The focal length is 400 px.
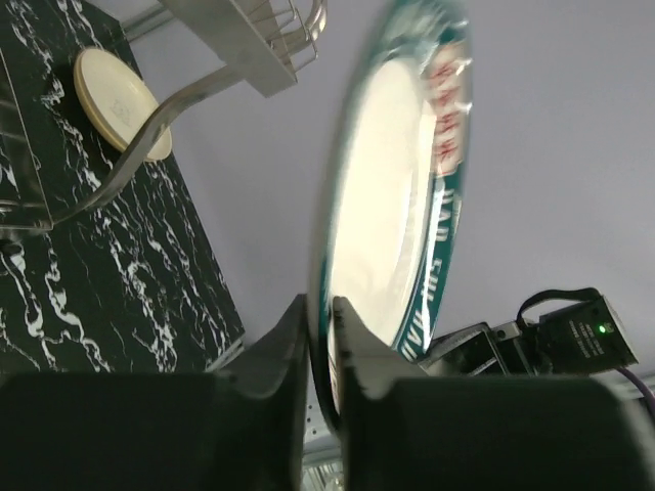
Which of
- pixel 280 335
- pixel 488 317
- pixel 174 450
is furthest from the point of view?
pixel 488 317

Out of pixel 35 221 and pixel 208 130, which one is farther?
pixel 208 130

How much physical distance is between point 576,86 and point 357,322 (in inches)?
32.54

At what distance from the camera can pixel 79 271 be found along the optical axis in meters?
0.515

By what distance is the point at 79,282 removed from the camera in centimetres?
51.0

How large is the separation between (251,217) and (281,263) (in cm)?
11.9

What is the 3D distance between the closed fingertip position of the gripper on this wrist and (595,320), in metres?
0.259

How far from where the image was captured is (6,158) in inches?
18.59

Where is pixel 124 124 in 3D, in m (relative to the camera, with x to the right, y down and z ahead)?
(-0.356, -0.217, 0.687)

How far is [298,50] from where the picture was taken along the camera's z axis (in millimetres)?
347

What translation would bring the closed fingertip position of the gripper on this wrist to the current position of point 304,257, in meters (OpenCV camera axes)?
(-0.051, -0.002, 0.710)

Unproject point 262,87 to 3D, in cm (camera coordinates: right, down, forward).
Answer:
(-5.4, -13.1, 32.2)

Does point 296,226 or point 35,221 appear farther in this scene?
point 296,226

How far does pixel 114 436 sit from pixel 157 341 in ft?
2.109

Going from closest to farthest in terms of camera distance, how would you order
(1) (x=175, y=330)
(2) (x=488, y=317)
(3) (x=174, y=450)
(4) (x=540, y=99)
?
1. (3) (x=174, y=450)
2. (1) (x=175, y=330)
3. (4) (x=540, y=99)
4. (2) (x=488, y=317)

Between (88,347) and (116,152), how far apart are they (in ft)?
1.108

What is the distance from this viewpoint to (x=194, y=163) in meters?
0.864

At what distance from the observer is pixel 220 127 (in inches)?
33.29

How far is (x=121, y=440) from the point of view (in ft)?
0.099

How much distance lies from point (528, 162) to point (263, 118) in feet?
1.754

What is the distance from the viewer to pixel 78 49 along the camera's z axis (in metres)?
0.661

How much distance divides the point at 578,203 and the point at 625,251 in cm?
13.0

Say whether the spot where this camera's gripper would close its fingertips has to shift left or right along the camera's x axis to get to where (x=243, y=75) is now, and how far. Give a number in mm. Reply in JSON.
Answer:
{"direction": "left", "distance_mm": 62}

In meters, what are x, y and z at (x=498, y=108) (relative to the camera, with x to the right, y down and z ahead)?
(0.323, -0.267, 0.754)

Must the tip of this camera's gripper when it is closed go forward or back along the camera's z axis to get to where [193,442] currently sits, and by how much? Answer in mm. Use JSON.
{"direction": "back", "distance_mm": 112}

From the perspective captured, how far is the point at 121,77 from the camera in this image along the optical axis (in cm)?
71.2

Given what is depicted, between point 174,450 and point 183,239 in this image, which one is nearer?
point 174,450
